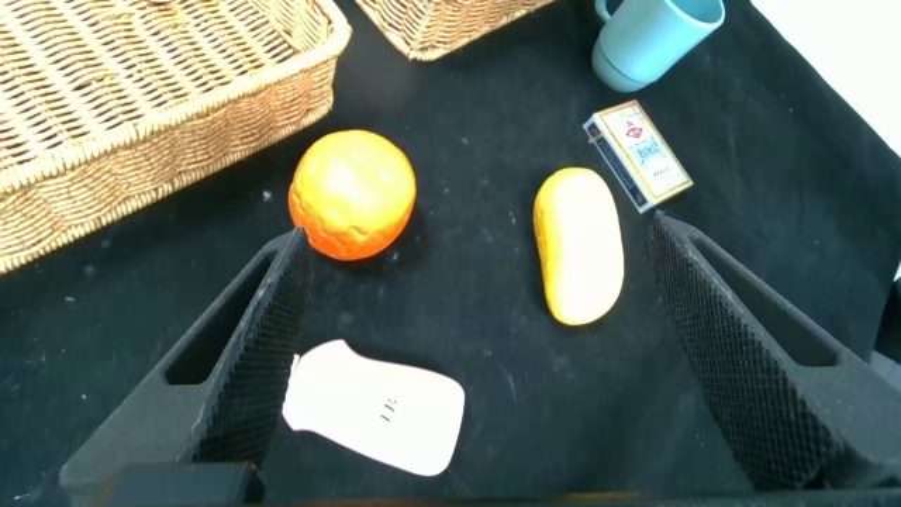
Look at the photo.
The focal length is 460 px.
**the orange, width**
approx. 2.6 in

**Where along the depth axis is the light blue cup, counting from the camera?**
approx. 15.3 in

